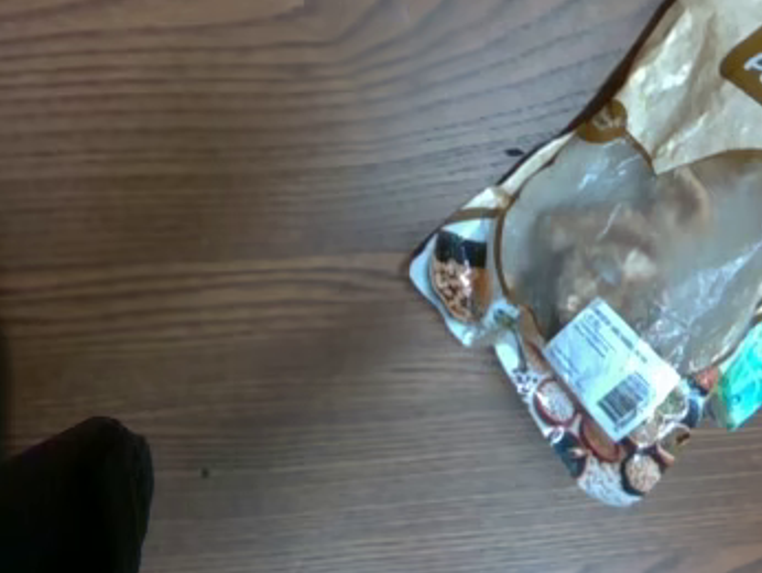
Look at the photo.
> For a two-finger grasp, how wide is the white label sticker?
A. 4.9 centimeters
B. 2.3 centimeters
A
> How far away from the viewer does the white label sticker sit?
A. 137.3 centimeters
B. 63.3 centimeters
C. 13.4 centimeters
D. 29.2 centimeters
D
